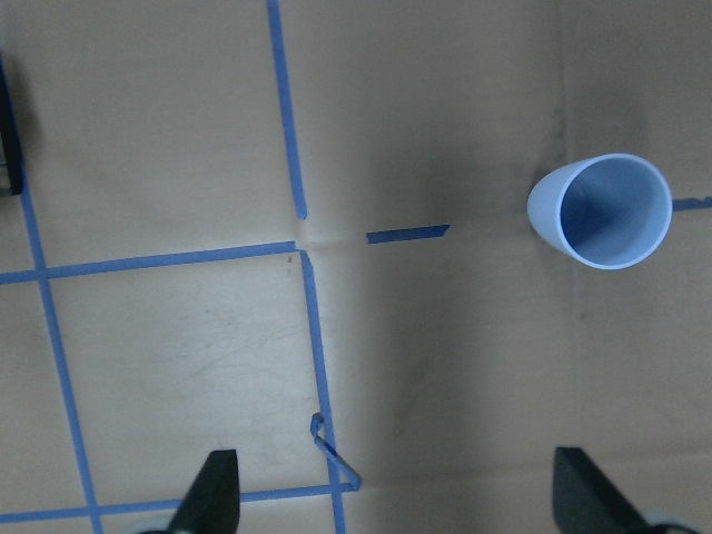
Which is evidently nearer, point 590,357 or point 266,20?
point 266,20

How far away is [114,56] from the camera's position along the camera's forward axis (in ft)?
1.42

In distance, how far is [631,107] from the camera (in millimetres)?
437

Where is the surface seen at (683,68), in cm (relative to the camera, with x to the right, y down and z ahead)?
(27.2, -16.7, 43.2)

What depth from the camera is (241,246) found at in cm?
45.9

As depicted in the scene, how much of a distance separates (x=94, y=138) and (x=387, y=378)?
1.101 feet

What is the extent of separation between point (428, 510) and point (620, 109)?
0.41 meters

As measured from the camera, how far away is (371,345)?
0.47m

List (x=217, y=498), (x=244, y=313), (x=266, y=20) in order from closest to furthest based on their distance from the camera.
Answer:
1. (x=217, y=498)
2. (x=266, y=20)
3. (x=244, y=313)

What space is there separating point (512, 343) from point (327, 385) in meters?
0.17

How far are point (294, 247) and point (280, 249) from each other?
0.48 inches

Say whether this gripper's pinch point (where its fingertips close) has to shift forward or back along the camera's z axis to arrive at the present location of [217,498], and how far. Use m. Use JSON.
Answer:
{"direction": "back", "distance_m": 0.037}

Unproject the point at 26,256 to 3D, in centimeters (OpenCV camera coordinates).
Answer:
(-30.0, -0.9, 46.1)

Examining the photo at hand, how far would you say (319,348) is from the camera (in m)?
0.47

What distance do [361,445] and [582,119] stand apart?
0.35 metres

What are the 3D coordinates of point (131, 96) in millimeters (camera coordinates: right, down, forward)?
(-195, -145, 437)

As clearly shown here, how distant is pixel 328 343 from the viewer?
47.4cm

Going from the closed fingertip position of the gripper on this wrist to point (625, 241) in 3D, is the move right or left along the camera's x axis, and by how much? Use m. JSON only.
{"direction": "right", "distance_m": 0.183}

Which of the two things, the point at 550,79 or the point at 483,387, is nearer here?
the point at 550,79

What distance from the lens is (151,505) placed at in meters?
0.50

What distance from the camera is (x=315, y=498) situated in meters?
0.50

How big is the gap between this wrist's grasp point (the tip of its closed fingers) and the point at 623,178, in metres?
0.31

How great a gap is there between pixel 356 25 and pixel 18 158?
0.31 m

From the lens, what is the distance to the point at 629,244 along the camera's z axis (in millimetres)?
375

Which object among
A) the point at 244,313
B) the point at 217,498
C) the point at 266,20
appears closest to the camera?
the point at 217,498

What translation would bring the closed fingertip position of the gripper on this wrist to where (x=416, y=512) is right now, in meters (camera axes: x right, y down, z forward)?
(0.043, 0.182, 0.342)
